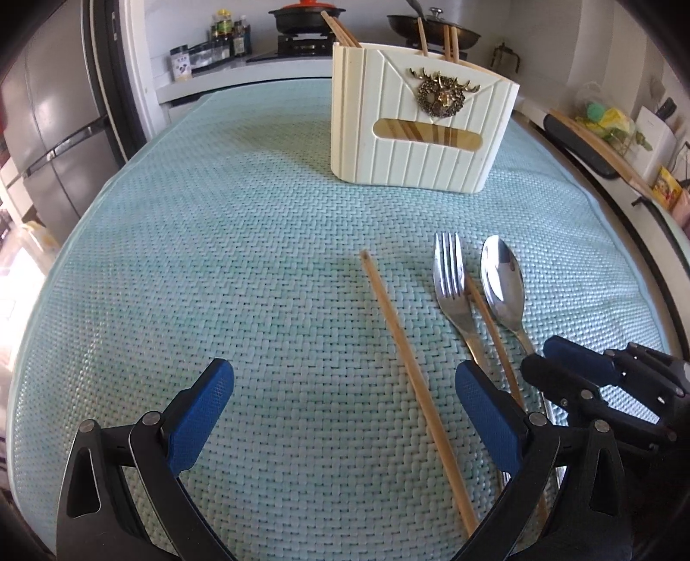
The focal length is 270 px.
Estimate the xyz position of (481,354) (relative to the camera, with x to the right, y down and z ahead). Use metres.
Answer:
(0.081, 0.040, 0.137)

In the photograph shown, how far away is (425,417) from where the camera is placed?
0.12m

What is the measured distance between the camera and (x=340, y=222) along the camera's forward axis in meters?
0.20

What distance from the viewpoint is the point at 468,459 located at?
0.10m

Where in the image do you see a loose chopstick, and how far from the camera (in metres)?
(414, 384), 0.129 metres

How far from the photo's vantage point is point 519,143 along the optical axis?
0.36 meters

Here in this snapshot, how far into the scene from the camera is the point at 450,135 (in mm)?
184

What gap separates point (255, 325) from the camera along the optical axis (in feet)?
0.49

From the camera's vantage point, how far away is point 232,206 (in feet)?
0.70

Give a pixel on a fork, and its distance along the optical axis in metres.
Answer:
(453, 294), 0.163 metres

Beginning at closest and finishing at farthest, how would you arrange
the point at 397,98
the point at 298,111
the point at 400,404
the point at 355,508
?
the point at 355,508
the point at 400,404
the point at 397,98
the point at 298,111

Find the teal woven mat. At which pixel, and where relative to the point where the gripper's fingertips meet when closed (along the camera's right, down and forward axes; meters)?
[216,259], offset (-0.092, -0.054, 0.047)

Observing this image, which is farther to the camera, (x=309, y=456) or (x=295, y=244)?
(x=295, y=244)

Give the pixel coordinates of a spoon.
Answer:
[503,289]

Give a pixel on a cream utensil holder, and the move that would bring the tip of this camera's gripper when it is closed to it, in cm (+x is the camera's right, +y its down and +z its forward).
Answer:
(421,130), offset (6.4, -16.1, 5.3)

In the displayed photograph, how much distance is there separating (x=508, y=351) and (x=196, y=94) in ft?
2.72

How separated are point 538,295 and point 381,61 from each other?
21.1cm

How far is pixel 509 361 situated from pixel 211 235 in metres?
0.23

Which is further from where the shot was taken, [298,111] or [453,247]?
[298,111]

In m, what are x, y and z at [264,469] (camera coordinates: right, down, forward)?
(-0.038, 0.089, 0.103)

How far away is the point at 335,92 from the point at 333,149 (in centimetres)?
5.6

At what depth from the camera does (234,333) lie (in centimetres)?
14.6
